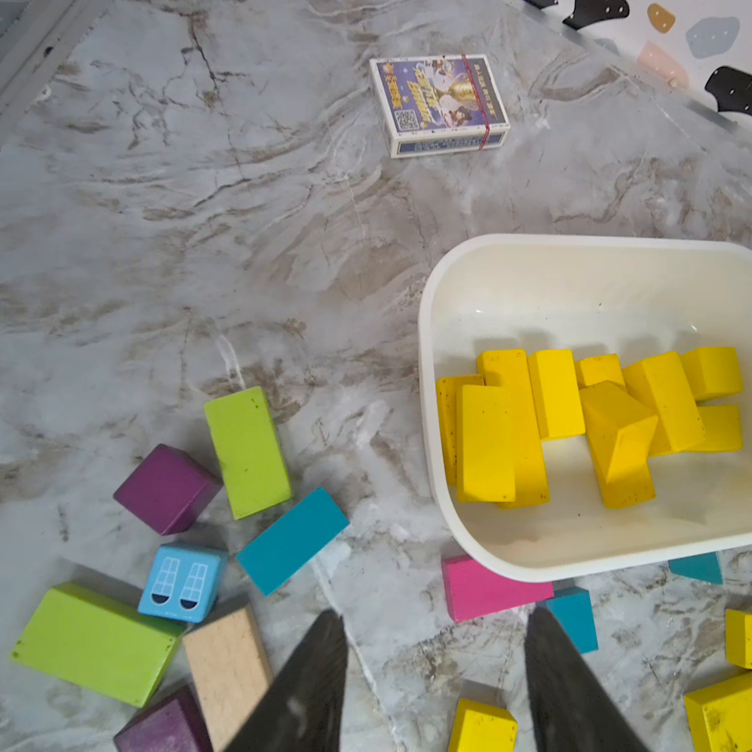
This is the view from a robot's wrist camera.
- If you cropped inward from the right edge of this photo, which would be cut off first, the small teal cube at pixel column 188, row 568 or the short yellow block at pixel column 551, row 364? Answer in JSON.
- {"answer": "the short yellow block"}
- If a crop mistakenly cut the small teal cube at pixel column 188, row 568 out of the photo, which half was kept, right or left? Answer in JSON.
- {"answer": "right"}
